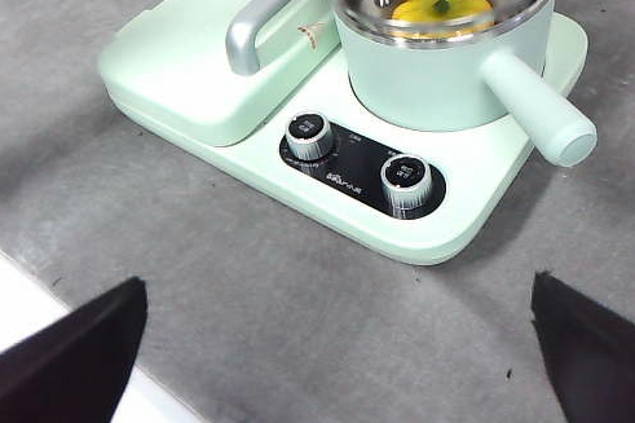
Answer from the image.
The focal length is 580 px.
* **required lateral move for the pumpkin at (x=440, y=9):** Right
* **claw tip to the steamer at (x=445, y=66) distance:** 10.9 inches
* **depth of the pumpkin at (x=440, y=9):** 16.8 inches
